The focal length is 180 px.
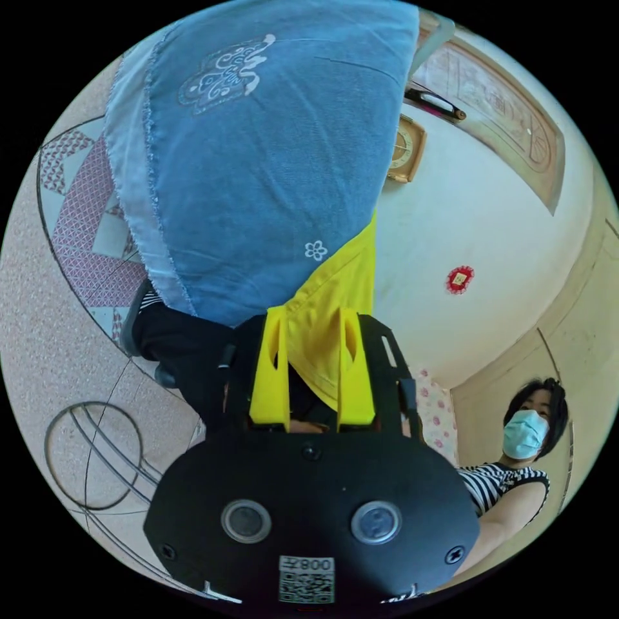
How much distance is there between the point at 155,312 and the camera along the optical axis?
43.3 centimetres

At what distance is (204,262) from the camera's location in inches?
12.21

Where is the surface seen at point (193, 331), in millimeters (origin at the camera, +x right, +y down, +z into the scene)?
(-304, 43, 405)

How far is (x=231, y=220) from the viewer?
0.796ft

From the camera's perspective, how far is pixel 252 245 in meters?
0.273

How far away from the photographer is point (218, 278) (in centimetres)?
34.2

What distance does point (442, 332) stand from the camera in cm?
229.5

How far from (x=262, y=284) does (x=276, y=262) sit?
0.060 meters

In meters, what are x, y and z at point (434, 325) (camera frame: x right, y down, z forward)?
(1.782, 0.169, 2.242)

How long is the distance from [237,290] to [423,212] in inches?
68.36

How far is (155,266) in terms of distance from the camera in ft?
1.104

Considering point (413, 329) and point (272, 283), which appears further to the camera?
point (413, 329)

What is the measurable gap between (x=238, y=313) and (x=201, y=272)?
132mm

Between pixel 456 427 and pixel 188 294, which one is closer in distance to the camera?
pixel 188 294

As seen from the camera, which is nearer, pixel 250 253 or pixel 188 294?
pixel 250 253

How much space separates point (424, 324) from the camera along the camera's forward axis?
226.0 centimetres

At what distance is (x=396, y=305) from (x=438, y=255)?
812 mm

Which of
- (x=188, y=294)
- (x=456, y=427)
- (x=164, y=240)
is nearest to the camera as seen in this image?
(x=164, y=240)

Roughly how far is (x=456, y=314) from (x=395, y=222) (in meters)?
1.599

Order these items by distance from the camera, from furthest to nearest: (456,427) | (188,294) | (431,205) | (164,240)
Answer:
(456,427) > (431,205) > (188,294) > (164,240)

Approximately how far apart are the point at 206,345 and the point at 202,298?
114mm

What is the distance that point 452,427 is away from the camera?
2.300 metres

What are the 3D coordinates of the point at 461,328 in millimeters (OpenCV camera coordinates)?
(2264, 215, 2161)
